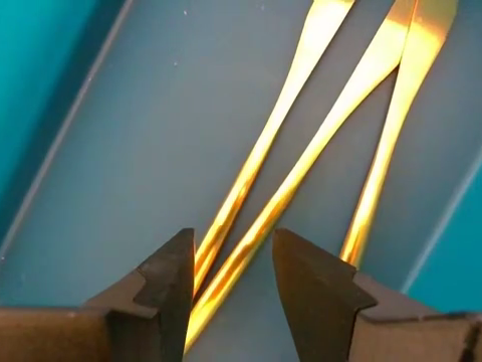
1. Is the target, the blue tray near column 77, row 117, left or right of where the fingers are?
The answer is left.
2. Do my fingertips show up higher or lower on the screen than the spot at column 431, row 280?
The fingertips are higher in the shot.
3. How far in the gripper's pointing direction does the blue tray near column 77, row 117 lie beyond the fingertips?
About 72 mm.
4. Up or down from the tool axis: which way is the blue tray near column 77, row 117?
It's up in the gripper's frame.
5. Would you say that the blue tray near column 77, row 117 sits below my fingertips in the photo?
No.
